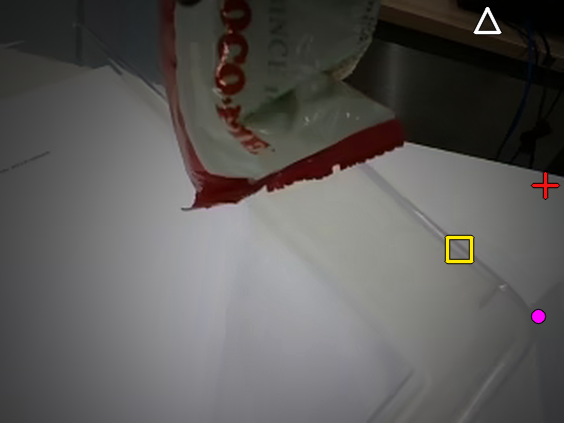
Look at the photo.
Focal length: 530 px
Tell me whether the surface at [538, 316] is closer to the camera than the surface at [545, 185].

Yes

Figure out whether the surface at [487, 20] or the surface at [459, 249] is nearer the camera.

The surface at [459, 249]

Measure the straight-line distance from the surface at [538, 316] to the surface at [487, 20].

~747 mm

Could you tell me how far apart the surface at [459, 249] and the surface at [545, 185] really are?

~177 mm

